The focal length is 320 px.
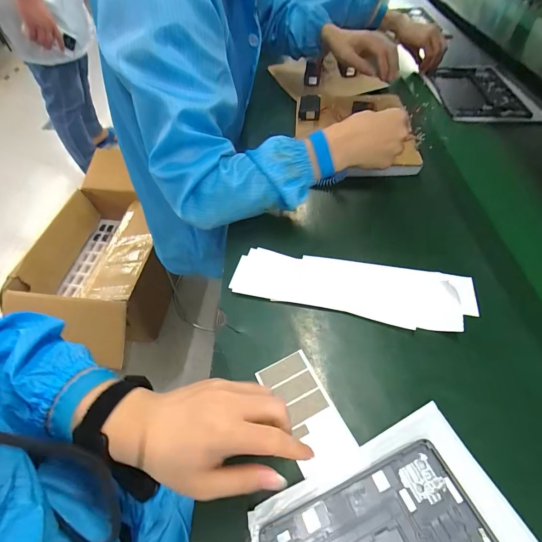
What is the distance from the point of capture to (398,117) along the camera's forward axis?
410mm

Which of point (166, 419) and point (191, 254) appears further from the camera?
point (191, 254)

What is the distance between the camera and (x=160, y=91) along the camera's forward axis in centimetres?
37.1

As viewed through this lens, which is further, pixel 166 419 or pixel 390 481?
pixel 390 481

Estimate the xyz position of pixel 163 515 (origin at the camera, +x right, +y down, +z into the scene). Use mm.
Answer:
(-112, 254, 331)

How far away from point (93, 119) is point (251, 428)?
2.33 metres

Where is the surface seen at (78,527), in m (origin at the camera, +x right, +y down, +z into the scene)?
(-0.148, 0.197, 0.244)

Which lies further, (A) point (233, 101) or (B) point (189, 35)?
(A) point (233, 101)

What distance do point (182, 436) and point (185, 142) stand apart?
33.5 centimetres

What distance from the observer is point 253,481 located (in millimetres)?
237

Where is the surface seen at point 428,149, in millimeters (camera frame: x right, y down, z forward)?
(263, -203, 530)

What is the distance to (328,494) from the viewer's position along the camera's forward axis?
26.8 cm

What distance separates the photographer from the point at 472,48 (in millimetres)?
1160

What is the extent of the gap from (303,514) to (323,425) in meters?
0.07

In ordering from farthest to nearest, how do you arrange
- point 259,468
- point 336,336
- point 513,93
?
point 513,93 > point 336,336 > point 259,468

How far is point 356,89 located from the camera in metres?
0.73

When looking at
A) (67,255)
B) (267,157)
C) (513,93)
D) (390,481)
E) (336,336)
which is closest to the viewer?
(390,481)

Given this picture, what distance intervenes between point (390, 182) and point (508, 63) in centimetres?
110.7

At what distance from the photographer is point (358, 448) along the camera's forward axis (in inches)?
11.35

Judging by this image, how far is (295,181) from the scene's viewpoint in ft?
1.36

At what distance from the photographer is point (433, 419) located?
299mm

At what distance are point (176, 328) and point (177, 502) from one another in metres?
0.87

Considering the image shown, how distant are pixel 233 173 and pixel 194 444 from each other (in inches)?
12.33
